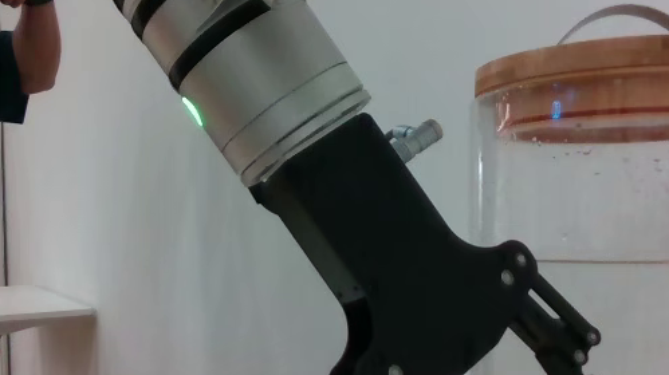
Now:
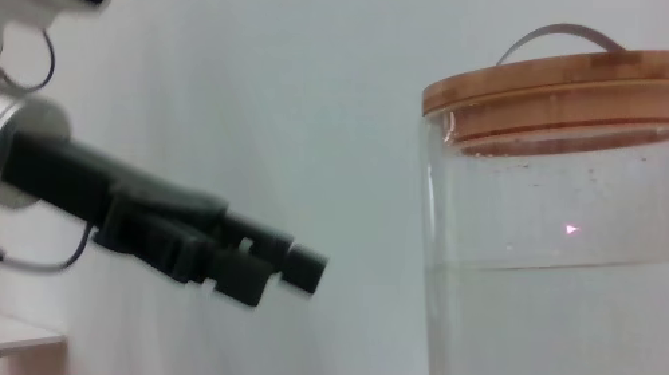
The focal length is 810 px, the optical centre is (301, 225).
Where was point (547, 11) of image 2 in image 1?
out of view
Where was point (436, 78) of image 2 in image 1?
[490, 59]
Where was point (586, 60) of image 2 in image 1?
[657, 42]
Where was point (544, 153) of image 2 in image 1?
[607, 140]
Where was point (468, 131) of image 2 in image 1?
[525, 114]
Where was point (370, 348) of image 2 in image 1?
hidden
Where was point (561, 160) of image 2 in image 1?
[624, 148]
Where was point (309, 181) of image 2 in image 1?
hidden
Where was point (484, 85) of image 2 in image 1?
[545, 65]
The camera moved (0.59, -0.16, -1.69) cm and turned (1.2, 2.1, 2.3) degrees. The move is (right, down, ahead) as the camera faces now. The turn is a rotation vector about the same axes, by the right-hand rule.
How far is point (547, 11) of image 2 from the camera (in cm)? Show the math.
Match in image 1: out of view, so can't triangulate
Estimated depth ≈ 68.8 cm
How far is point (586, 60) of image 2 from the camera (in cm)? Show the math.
Match in image 1: (657, 42)
Lens distortion: small
Corrected for the turn = (657, 42) rotated by (-1.2, -2.1, -2.3) degrees = (613, 49)
Disparity in x = 613 - 586 = 27 px
Pixels from centre = 613 - 301 = 312 px
Depth = (focal length * move right - pixels from centre * move ahead) / disparity = (810 * 0.59 - 312 * (-1.69)) / 27 = (477.9 - (-527.28)) / 27 = 1005.18 / 27 = 37.2 cm
